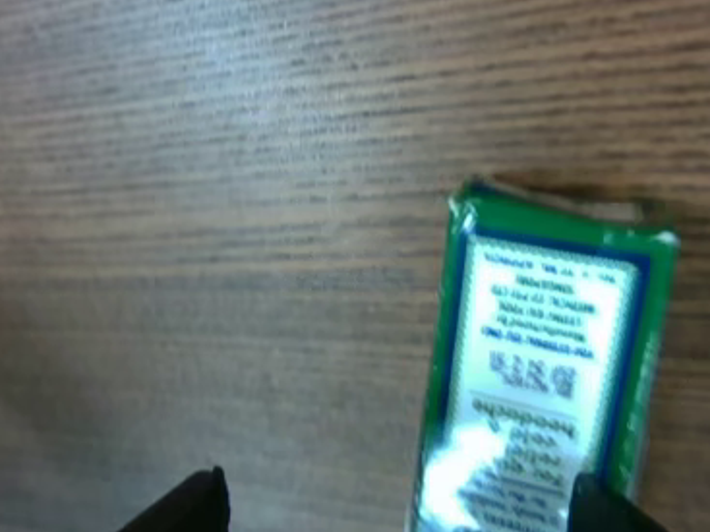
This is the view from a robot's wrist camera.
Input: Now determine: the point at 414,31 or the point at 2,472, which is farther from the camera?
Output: The point at 2,472
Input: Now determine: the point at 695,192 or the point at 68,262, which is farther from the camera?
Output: The point at 68,262
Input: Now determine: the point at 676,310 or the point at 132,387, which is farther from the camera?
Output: The point at 132,387
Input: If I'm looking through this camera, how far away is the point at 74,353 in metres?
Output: 0.170 m
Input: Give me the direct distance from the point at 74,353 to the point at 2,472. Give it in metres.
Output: 0.057 m
